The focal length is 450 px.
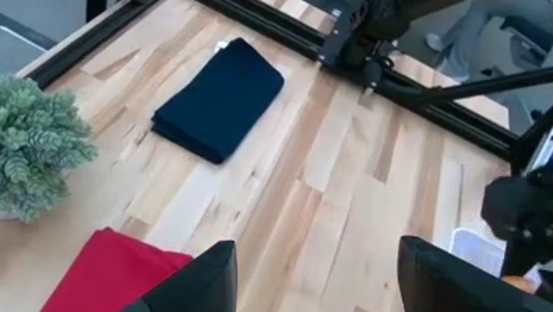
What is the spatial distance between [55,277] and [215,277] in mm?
447

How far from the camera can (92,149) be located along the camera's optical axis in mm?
459

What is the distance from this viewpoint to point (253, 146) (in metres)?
0.68

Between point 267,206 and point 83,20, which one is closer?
point 267,206

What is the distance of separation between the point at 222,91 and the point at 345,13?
1.230 ft

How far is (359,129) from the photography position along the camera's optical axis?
78.9 centimetres

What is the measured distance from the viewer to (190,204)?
57.2 cm

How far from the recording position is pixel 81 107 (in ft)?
2.02

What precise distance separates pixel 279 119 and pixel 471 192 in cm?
35.8

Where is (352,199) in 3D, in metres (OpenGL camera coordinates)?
(0.113, -0.065, -0.674)

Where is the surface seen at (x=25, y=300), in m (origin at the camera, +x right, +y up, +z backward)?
(-0.247, -0.142, -0.434)

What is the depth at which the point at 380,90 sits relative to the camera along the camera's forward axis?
34.59 inches

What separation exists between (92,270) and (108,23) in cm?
43.1

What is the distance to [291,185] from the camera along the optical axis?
65.1 centimetres

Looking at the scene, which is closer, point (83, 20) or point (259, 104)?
point (259, 104)

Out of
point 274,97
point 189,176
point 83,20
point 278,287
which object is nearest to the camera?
point 278,287

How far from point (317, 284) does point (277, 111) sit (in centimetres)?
30.5

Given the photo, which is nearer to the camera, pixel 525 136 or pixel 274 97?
pixel 274 97

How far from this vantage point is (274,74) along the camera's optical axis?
2.540ft

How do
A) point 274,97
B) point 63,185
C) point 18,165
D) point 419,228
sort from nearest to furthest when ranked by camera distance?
point 18,165
point 63,185
point 419,228
point 274,97

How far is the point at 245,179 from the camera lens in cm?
62.9

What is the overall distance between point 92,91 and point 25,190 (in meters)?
0.26

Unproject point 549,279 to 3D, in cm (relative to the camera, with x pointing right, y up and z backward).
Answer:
(24.0, -10.8, -39.2)
